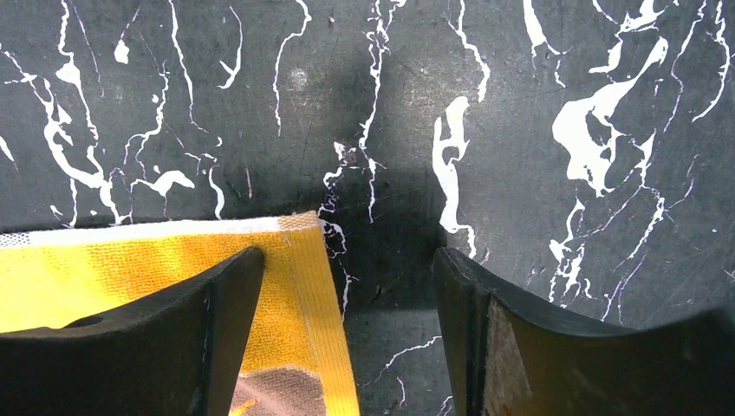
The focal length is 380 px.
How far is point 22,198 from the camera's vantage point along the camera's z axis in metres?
0.145

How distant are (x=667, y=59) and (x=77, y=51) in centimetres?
21.2

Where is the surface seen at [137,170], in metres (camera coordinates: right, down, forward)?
(-0.088, -0.016, 0.143)

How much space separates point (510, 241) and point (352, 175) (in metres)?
0.070

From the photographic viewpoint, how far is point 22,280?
0.501 ft

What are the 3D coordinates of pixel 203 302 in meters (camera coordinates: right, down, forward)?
(-0.041, 0.022, 0.092)

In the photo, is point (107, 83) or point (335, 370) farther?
point (335, 370)

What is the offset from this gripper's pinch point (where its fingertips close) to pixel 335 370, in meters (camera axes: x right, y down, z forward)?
(-0.006, 0.053, 0.016)

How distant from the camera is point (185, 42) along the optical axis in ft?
0.430

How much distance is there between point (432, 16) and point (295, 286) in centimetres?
11.4

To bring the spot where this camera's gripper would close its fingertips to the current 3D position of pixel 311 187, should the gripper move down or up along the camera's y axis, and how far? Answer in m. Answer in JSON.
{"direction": "up", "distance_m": 0.027}

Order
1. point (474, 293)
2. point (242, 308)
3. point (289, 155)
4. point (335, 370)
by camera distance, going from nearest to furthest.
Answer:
point (474, 293) < point (242, 308) < point (289, 155) < point (335, 370)

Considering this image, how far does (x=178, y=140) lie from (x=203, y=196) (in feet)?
0.074

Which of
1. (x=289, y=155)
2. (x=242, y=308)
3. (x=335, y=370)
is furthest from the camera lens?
(x=335, y=370)

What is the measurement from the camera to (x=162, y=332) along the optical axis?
0.239 ft

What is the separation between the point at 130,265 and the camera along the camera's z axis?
0.497ft

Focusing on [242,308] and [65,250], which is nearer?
[242,308]

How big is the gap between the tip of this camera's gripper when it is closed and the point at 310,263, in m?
0.015

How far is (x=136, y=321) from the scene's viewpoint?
0.074 m

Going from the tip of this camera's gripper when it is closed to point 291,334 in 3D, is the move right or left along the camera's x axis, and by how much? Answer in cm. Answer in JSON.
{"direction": "left", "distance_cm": 2.5}

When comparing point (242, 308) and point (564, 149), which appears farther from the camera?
point (564, 149)

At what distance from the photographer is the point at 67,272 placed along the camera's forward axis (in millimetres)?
152

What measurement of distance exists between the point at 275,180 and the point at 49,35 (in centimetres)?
9.1

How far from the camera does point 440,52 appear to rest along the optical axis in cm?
13.3

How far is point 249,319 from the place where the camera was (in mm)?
128

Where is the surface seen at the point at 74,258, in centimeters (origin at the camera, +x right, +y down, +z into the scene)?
(-11.9, 1.9, 15.1)
